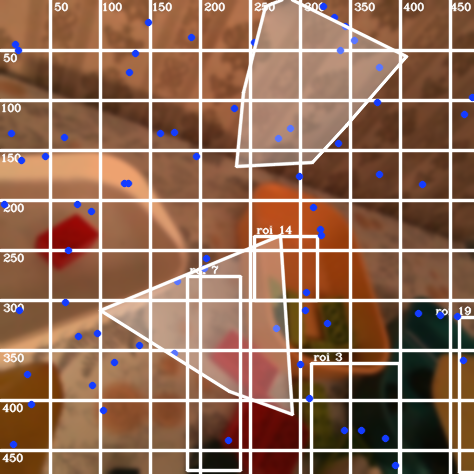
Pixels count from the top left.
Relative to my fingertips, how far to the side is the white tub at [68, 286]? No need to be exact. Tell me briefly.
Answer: Estimate: 0.16 metres to the left.
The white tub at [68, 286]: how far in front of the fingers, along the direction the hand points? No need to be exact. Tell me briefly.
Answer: Looks like 0.23 metres.
